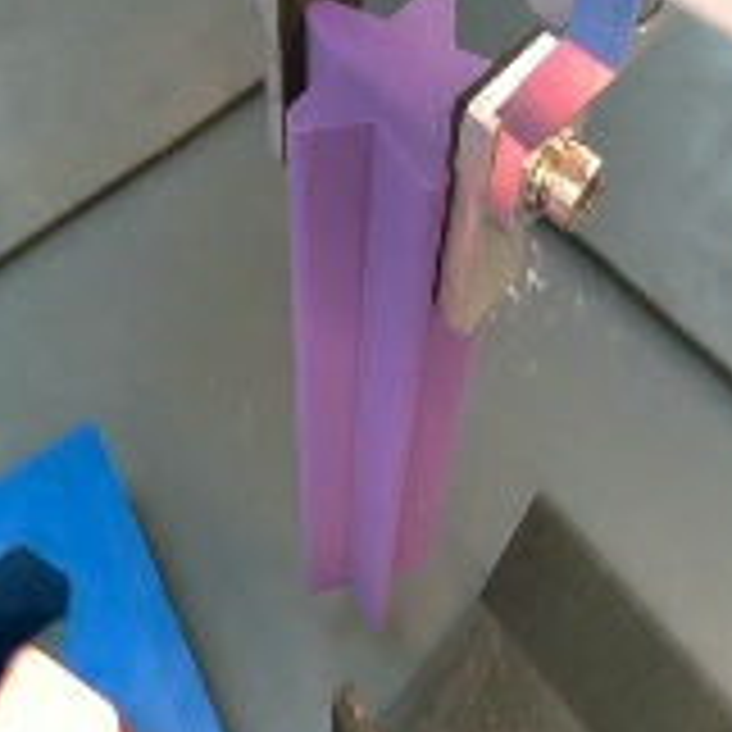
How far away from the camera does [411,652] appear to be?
275 millimetres

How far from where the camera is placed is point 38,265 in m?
0.35

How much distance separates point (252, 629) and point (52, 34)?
0.25 metres

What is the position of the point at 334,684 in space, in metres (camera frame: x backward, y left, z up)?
(-0.268, 0.012, -0.090)

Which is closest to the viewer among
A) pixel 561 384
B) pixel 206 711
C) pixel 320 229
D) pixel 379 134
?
pixel 379 134

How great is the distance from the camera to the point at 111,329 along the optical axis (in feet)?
1.11

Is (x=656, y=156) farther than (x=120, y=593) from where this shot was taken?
Yes

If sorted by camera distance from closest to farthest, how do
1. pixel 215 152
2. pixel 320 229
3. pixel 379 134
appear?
pixel 379 134
pixel 320 229
pixel 215 152

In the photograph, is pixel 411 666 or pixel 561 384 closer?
pixel 411 666

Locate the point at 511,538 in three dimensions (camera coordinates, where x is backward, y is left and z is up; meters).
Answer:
(-0.272, -0.055, -0.049)

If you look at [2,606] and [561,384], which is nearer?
[2,606]

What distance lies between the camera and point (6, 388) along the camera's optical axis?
322 mm

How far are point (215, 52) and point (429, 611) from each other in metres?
0.26

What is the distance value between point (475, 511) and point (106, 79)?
0.25m

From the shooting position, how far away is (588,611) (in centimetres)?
25.7

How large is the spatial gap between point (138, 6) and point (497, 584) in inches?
11.36

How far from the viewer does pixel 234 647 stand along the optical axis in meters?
0.27

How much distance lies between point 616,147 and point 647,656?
0.20m

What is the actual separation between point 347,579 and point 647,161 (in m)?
0.22

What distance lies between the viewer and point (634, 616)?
0.25m

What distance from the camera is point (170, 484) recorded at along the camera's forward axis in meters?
0.30

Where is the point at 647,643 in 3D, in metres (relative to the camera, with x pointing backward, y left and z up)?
(-0.246, -0.096, -0.071)

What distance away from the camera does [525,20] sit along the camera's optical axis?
0.38m
